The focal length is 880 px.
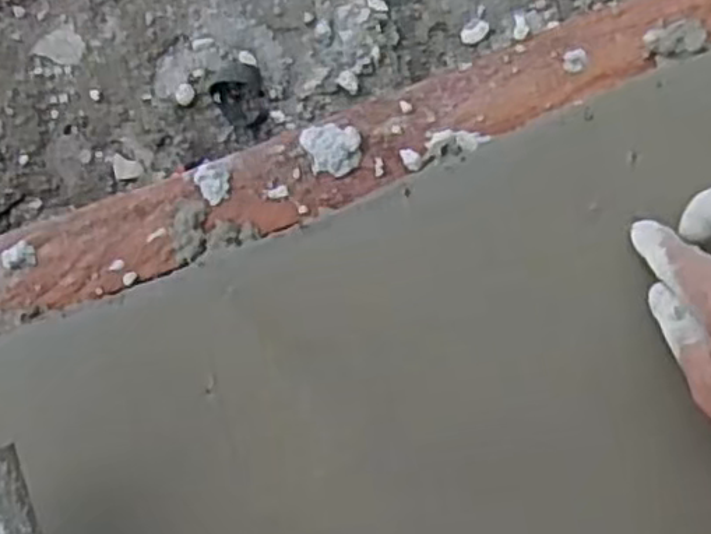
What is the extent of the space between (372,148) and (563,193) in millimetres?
116

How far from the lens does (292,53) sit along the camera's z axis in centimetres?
75.5

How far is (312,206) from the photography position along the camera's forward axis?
20.34 inches

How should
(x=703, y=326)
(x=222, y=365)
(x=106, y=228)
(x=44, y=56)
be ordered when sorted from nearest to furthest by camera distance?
1. (x=703, y=326)
2. (x=222, y=365)
3. (x=106, y=228)
4. (x=44, y=56)

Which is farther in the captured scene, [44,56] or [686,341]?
[44,56]

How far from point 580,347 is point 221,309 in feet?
0.607

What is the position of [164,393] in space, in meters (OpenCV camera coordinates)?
(-0.100, 0.066, 0.452)

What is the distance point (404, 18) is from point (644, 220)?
1.240 feet

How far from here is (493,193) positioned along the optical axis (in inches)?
18.20

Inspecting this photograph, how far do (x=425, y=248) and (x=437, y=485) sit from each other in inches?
4.84

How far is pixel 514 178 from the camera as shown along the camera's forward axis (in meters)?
0.463

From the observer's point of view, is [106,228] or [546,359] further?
[106,228]

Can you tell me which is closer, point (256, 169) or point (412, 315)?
point (412, 315)

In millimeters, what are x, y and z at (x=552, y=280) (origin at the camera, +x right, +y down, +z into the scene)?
(100, 7, 463)

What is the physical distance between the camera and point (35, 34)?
728mm

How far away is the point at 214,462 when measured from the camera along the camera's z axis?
45.5 cm

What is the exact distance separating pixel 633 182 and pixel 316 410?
20.0cm

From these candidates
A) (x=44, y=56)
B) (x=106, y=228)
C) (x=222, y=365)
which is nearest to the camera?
(x=222, y=365)

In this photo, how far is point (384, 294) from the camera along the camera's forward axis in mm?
461

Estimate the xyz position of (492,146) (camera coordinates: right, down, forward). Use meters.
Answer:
(0.070, -0.062, 0.463)

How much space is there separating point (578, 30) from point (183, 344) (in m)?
0.292

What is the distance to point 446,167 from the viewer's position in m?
0.461

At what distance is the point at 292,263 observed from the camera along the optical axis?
45.8 cm
